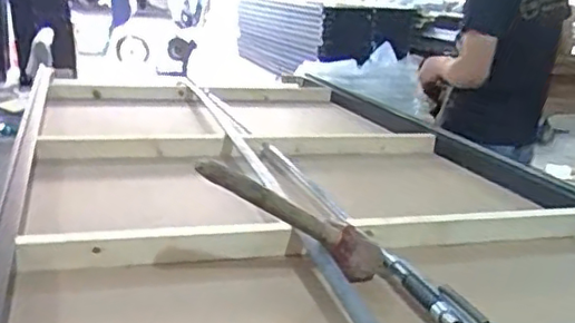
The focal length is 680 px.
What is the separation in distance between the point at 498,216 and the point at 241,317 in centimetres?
47.4

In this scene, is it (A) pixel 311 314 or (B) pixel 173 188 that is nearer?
(A) pixel 311 314

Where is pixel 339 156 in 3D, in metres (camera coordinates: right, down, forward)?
(0.121, -0.011, 1.601)

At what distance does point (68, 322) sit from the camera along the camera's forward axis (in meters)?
0.77

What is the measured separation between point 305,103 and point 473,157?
910mm

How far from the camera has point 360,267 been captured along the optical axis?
89.4 cm

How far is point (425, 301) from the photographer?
820 millimetres

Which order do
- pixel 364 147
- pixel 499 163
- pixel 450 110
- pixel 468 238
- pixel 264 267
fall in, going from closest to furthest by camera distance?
pixel 264 267
pixel 468 238
pixel 499 163
pixel 364 147
pixel 450 110

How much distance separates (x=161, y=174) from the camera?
1.36m

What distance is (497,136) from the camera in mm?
2381

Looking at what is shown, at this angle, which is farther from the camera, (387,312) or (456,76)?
(456,76)

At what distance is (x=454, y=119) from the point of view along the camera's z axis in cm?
256.8

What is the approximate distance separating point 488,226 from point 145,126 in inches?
52.29

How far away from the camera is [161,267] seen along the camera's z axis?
2.987 ft

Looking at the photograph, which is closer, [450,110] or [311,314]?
[311,314]

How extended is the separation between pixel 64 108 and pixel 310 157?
37.41 inches

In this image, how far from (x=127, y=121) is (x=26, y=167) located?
86.9 cm

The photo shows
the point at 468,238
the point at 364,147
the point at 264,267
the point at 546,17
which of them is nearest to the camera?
the point at 264,267

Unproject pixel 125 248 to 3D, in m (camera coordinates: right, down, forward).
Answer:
(-0.216, 0.117, 0.909)

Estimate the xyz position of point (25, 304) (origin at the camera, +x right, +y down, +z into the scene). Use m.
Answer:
(-0.303, 0.166, 0.784)

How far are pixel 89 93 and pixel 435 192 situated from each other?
4.167 feet

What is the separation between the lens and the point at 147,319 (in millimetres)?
815

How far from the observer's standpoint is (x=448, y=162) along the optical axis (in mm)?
1582
